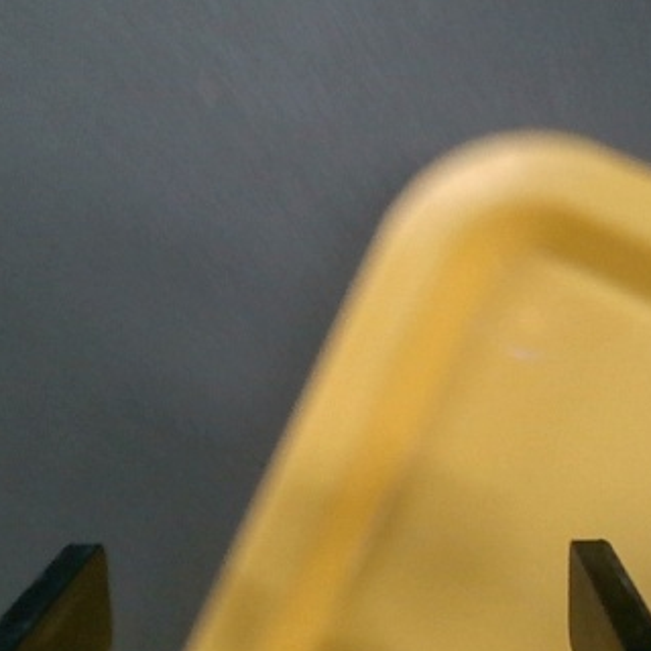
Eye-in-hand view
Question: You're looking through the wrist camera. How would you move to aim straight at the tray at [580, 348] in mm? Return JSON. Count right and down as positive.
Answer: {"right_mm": 58, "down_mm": -45}

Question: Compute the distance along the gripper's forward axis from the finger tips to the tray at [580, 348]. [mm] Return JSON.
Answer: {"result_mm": 40}

